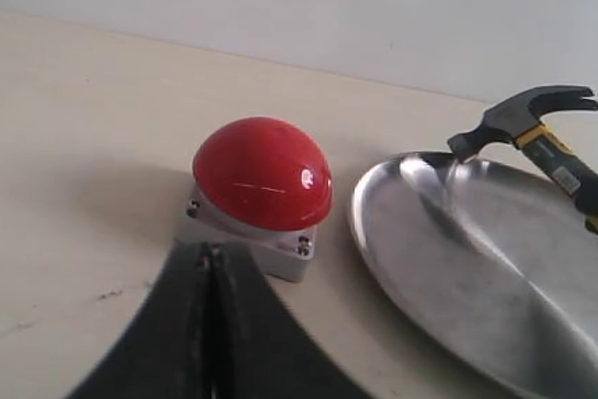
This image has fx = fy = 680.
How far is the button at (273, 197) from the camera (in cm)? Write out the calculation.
Actual size ~ 7.9 cm
Endpoints: (192, 169), (327, 216)
Apparent size = sqrt((327 - 192)**2 + (216 - 169)**2) = 143 px
Distance from the camera = focal length * actual size / apparent size = 680 * 7.9 / 143 = 37.6 cm
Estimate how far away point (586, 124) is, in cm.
72.6
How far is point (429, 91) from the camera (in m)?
0.710
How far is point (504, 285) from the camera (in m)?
0.448
